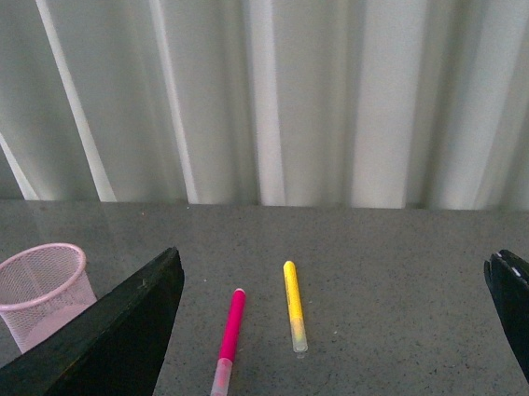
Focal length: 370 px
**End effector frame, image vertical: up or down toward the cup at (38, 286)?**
down

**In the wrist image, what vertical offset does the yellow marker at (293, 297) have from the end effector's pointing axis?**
down: 28 cm

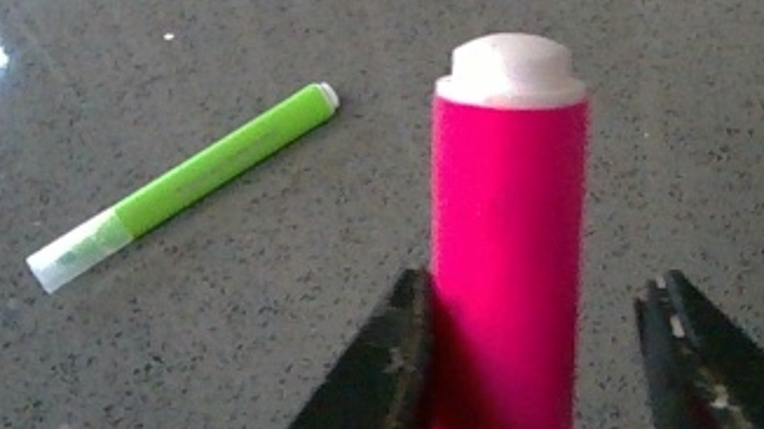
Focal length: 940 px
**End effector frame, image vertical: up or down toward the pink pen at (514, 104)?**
up

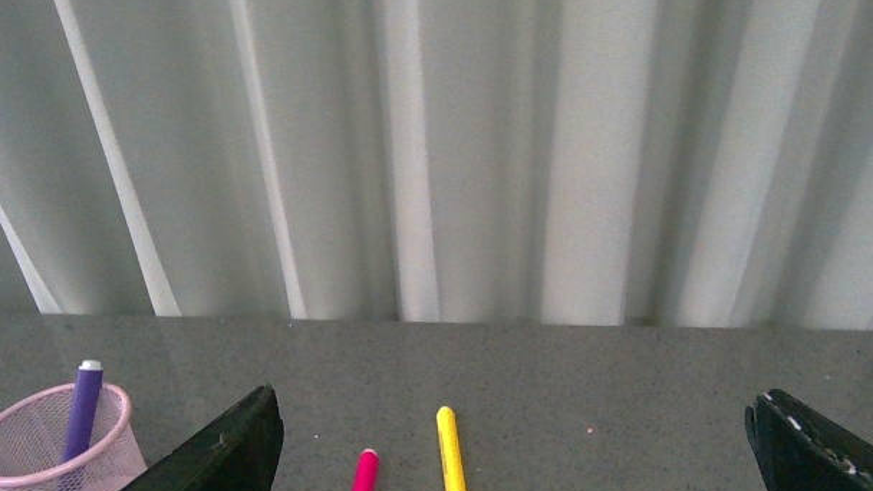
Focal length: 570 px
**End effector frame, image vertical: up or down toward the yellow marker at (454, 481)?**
down

